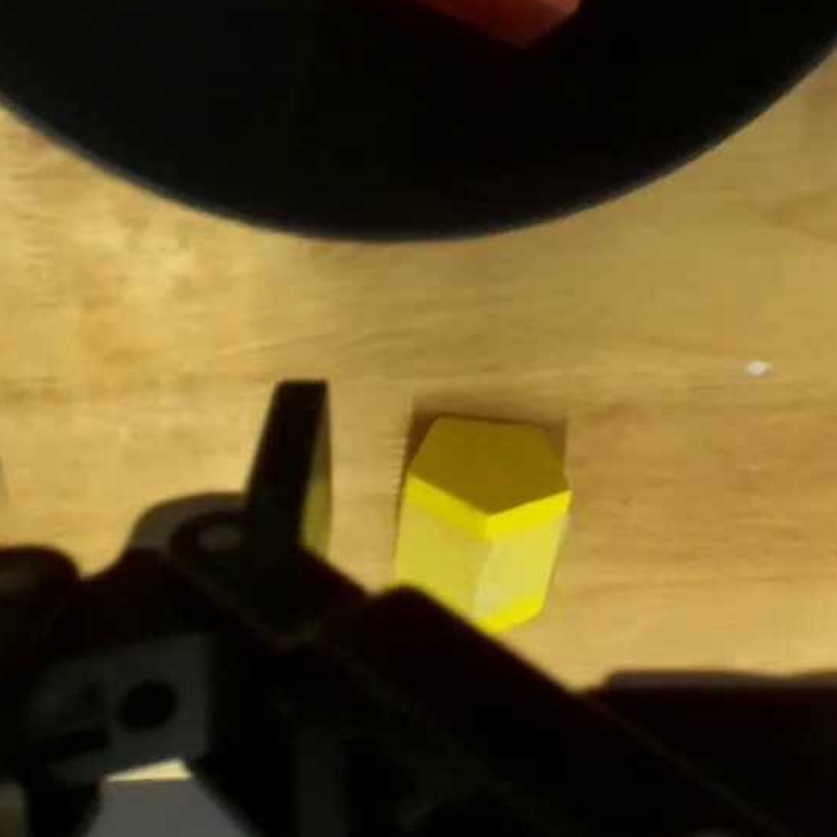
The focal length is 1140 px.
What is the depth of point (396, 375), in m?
0.277
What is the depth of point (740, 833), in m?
0.070
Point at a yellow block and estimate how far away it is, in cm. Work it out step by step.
Pixel: (482, 526)
Endpoints: (399, 508), (562, 538)
Span in pixels = √((562 − 399)² + (538 − 508)²) = 166 px
Actual span ≈ 3.9 cm
Depth = focal length × actual span ÷ span in pixels = 1140 × 3.9 ÷ 166 = 26.8 cm
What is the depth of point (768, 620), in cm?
32.4
